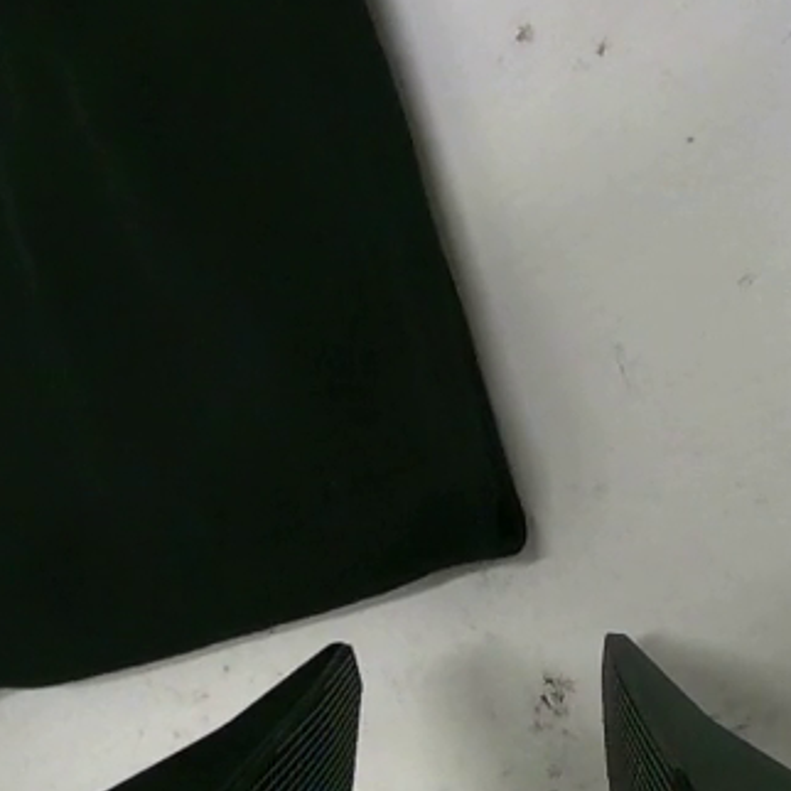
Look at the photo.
how far r the fingers from the black fabric at pixel (99, 372)
Answer:
The gap between the jaw tips and the black fabric at pixel (99, 372) is about 5.2 inches.
